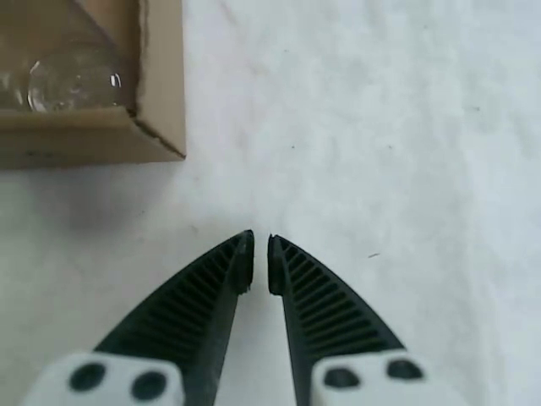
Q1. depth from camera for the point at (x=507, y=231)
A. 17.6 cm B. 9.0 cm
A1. A

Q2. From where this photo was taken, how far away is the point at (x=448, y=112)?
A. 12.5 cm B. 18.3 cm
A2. B

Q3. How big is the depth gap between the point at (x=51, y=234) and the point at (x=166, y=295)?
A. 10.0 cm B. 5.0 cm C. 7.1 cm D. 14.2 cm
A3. C

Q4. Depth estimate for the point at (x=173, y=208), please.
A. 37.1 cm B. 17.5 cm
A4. B

